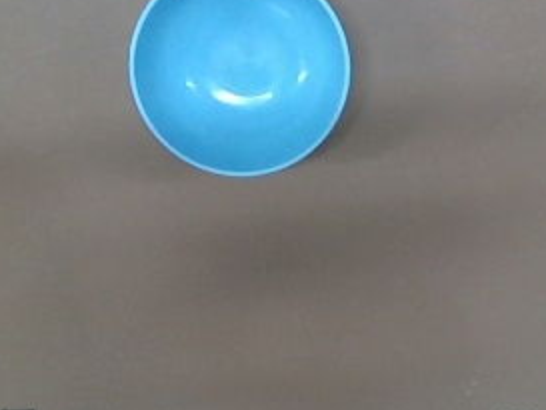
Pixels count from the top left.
The depth gap between point <261, 165> and the farther point <435, 381> is 97 millimeters.
Seen from the camera, point <493, 145> lies at a depth of 526 millimeters.
Point <455, 111> and point <15, 219> are 319 millimeters apart.
Point <15, 219> lies at roughly 566 millimeters from the camera.
The depth of point <175, 369> is 597 millimeters.
Point <175, 369> and point <493, 145> are 286 millimeters apart.
Going straight from point <435, 203> to point <435, 381> covers 141 millimeters.
Looking through the camera, point <455, 111> is about 520 millimeters away.
